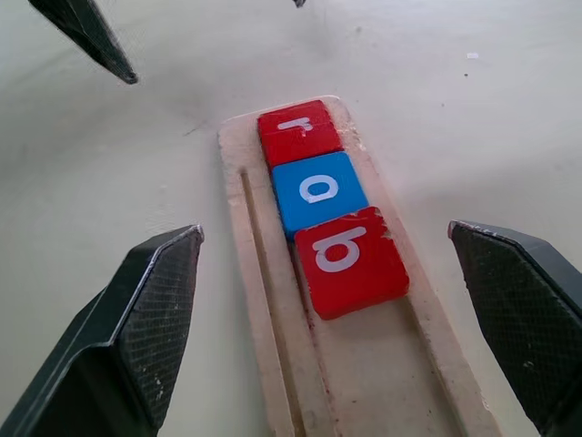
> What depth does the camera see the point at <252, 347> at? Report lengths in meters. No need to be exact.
0.11 m
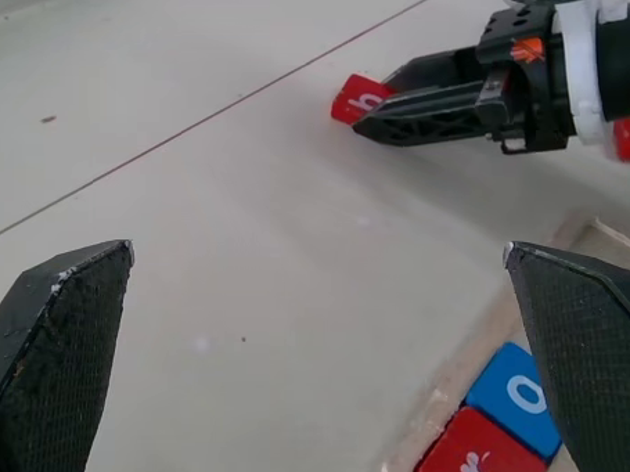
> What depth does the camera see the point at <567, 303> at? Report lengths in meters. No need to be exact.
0.09 m
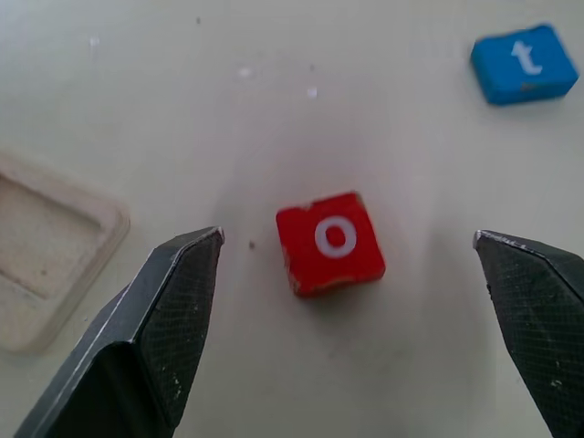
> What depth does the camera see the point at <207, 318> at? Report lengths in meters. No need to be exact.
0.09 m
